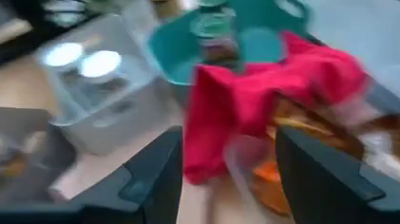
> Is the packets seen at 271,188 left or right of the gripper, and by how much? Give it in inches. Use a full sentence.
The lateral move that lines the hand up with the packets seen at 271,188 is 2.4 inches to the right.
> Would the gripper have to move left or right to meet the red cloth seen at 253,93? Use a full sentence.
For alignment with the red cloth seen at 253,93, the direction of travel is right.
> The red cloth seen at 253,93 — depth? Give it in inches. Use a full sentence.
The distance from the camera to the red cloth seen at 253,93 is 11.5 inches.
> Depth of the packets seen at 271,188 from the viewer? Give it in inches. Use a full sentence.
The z-distance from the camera to the packets seen at 271,188 is 11.6 inches.
